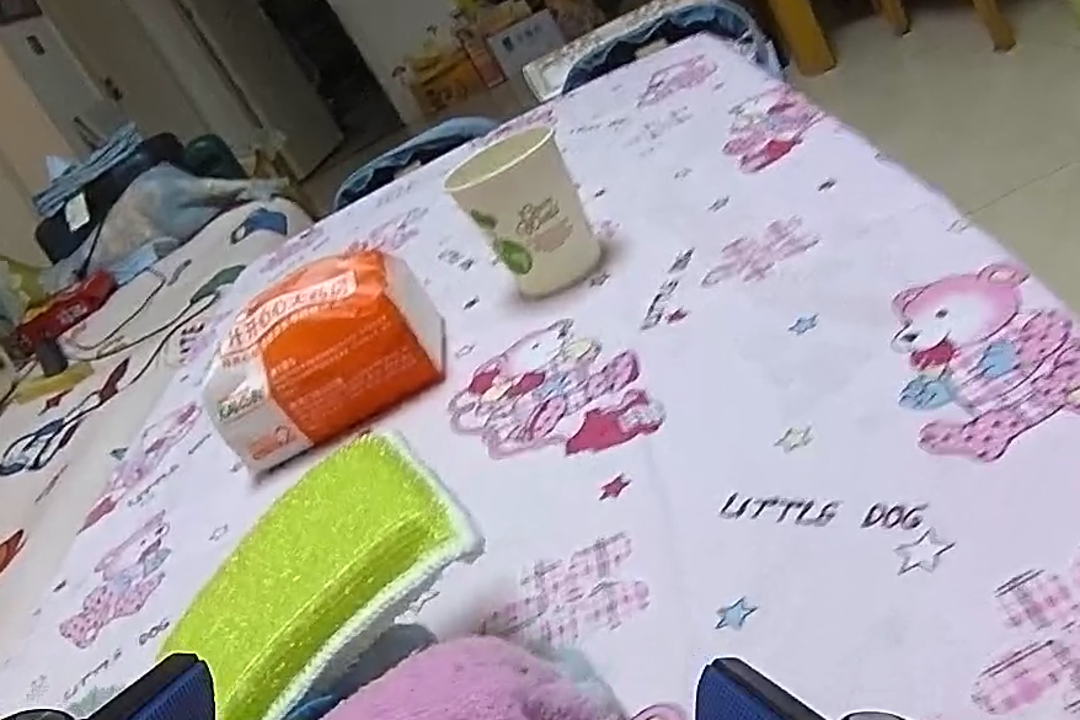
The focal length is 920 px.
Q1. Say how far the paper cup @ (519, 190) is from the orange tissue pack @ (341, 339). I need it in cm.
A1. 11.4cm.

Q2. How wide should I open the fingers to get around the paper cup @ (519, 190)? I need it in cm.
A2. 5.2cm.

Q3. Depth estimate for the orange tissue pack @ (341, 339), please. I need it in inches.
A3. 17.3in.

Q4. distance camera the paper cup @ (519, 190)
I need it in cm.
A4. 43.9cm.

